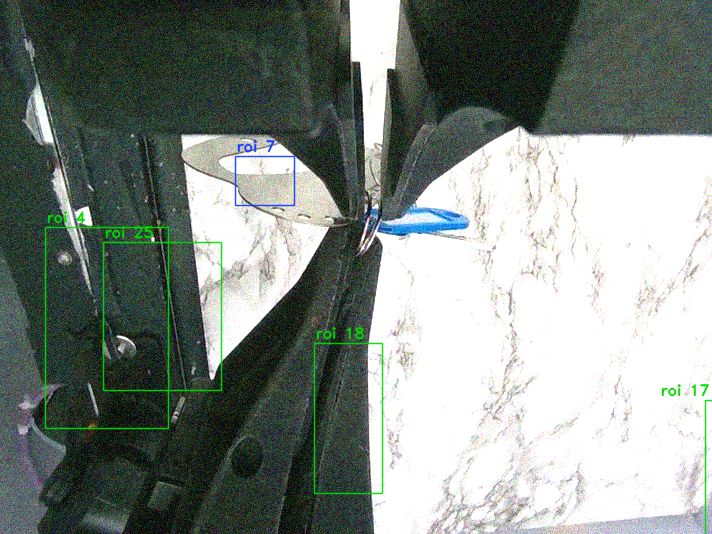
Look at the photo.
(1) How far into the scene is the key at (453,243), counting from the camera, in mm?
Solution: approximately 402 mm
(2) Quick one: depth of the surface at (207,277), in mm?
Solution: approximately 393 mm
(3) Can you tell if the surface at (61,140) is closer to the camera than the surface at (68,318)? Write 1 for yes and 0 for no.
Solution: 1
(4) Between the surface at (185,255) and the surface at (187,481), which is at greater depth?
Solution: the surface at (185,255)
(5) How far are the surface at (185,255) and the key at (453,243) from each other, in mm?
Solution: approximately 242 mm
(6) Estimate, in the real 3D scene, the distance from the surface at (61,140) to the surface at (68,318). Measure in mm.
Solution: approximately 161 mm
